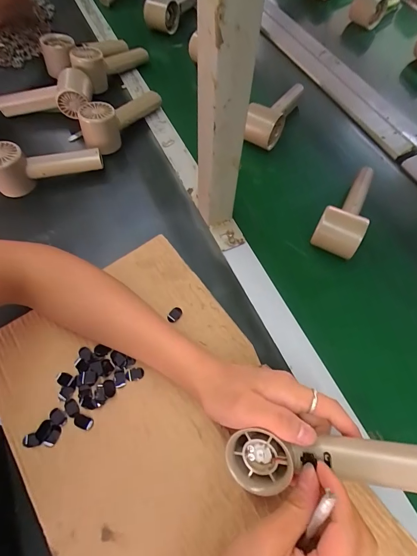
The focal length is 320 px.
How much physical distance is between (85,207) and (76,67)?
27.2cm

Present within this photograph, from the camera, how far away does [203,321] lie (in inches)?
15.49

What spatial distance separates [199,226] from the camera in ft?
1.528

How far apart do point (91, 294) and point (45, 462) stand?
0.176 m

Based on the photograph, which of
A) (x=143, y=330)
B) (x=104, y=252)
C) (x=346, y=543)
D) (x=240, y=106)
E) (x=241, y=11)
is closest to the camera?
(x=346, y=543)

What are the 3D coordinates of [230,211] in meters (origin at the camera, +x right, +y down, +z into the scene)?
(0.031, -0.092, 0.445)

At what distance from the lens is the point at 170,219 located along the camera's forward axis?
0.490m

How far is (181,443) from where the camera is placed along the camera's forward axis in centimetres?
33.6

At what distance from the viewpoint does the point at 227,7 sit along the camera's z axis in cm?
23.2

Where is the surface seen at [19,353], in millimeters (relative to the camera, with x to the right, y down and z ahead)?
(-222, 89, 376)

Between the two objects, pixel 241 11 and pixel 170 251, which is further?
pixel 170 251

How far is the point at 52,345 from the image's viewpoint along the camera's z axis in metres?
0.378

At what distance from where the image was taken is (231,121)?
0.314m

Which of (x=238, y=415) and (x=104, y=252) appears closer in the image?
(x=238, y=415)

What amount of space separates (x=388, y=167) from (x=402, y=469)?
45.6cm

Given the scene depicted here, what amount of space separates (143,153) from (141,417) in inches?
15.75

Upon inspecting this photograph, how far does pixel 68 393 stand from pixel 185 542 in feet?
0.610

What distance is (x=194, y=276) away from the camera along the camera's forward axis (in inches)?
16.65

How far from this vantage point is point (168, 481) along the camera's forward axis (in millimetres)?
322

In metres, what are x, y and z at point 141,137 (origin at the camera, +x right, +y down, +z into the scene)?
(-0.110, -0.232, 0.529)

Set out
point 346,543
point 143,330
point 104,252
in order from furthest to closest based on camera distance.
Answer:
point 104,252 > point 143,330 > point 346,543

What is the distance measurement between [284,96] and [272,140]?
0.308 ft
